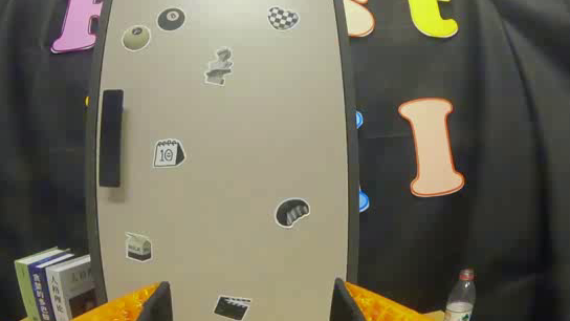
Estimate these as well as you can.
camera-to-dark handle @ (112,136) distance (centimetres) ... 42.9
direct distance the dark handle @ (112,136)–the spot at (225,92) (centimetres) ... 17.4
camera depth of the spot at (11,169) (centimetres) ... 80.7
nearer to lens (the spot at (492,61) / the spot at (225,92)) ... spot at (225,92)
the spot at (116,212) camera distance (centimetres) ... 44.0
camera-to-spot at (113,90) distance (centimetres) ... 43.2
